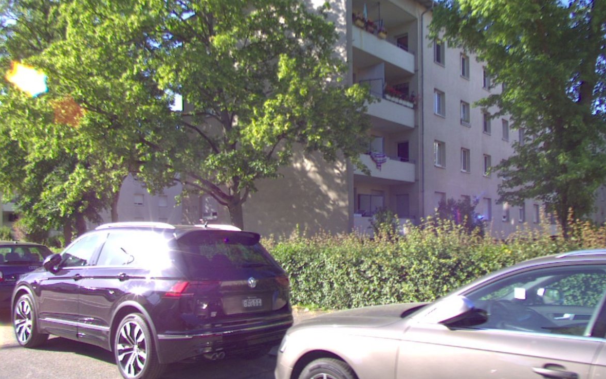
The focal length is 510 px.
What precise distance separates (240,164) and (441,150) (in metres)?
14.7

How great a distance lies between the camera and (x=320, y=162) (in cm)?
2276

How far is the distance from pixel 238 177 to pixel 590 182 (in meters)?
12.1

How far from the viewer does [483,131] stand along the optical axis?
3312cm

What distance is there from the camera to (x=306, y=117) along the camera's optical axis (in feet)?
46.5

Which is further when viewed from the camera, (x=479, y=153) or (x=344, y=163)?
(x=479, y=153)

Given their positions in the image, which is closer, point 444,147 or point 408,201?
point 408,201

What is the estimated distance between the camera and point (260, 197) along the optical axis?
82.6 ft

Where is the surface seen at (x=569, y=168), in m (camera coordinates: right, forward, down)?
(7.94, 15.45, -0.59)

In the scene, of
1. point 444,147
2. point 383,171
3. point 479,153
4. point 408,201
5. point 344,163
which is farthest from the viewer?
point 479,153

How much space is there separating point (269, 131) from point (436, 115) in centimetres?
1696

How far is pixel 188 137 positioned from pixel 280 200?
8247mm

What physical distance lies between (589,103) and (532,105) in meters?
2.08

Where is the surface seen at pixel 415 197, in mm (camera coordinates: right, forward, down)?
(5793, 26490, 391)

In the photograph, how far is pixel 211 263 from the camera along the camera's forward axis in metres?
5.09

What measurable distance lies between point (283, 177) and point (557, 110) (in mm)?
11795

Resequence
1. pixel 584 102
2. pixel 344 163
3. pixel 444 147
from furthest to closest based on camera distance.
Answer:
pixel 444 147
pixel 344 163
pixel 584 102

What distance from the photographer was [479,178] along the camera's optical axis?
32454mm

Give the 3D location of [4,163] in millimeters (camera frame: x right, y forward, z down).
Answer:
(-15395, 26427, -1294)

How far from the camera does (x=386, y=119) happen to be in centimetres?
2491

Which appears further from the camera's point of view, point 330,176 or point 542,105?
point 330,176

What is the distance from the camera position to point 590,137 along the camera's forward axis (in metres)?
16.6

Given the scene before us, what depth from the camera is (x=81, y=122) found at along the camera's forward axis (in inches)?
678
